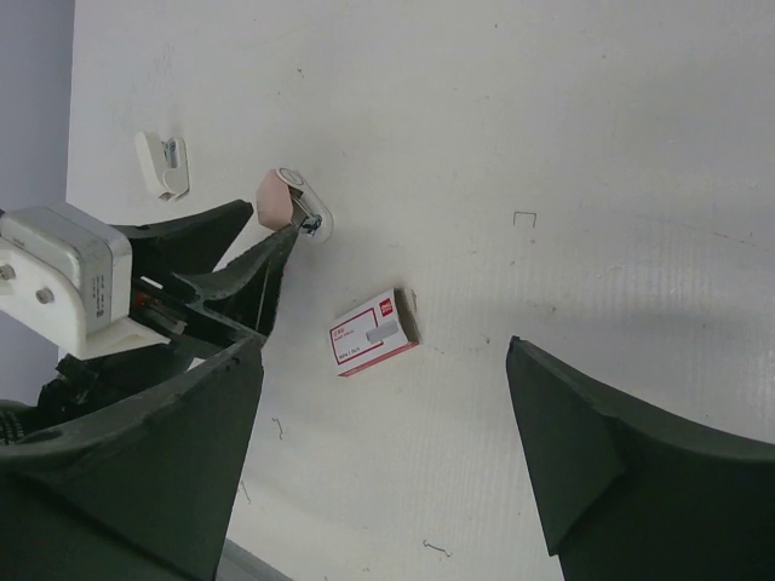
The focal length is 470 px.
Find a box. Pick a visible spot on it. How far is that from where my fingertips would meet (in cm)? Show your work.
Where the fingertips would meet: at (384, 349), depth ≈ 14.9 cm
Box: at (378, 329), depth ≈ 30.9 cm
Forward = object depth - fingertip depth = 30.9 - 14.9 = 16.0 cm
Right of the fingertips ≈ -0.6 cm
Down from the fingertips ≈ 0.6 cm
Straight-line distance = √(forward² + right² + down²) = √(16.0² + (-0.6)² + 0.6²) = 16.0 cm
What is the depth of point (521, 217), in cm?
26.6
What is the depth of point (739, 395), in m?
0.205
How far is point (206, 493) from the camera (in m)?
0.105
